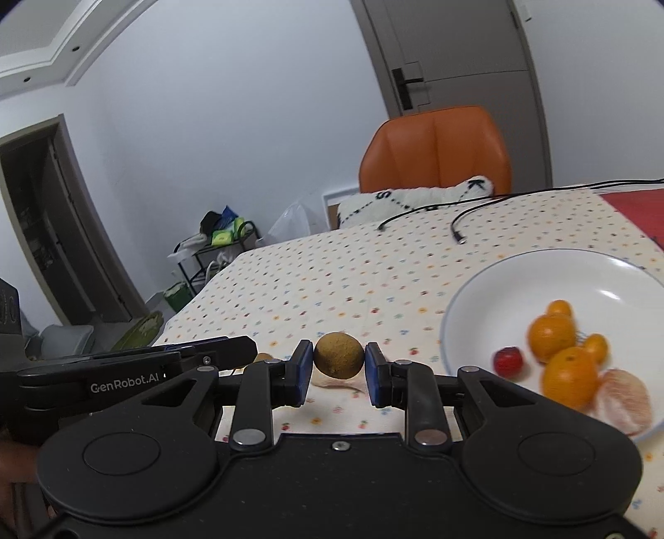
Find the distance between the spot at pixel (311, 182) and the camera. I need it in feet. approx. 5.7 feet
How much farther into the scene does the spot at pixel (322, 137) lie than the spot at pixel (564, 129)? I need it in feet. approx. 1.7 feet
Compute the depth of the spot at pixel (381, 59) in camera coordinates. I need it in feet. approx. 4.3 feet
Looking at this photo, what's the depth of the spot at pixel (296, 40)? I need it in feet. approx. 4.3 feet
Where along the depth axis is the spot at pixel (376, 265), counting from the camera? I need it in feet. approx. 1.3 feet
